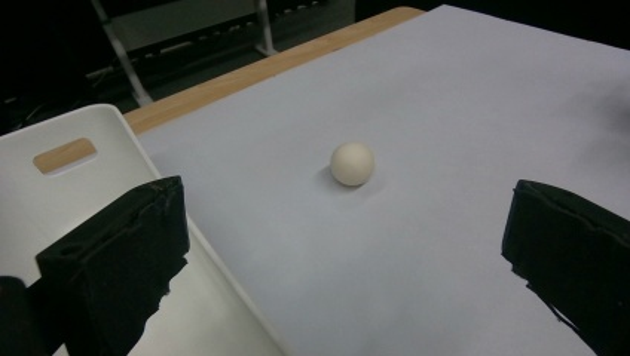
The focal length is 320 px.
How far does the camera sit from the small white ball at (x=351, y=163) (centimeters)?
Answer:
approximately 28.0cm
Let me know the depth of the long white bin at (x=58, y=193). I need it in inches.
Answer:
approximately 10.3in
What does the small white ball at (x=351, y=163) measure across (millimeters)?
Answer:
approximately 40mm
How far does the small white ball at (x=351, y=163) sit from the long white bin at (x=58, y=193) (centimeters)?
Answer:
approximately 24.3cm
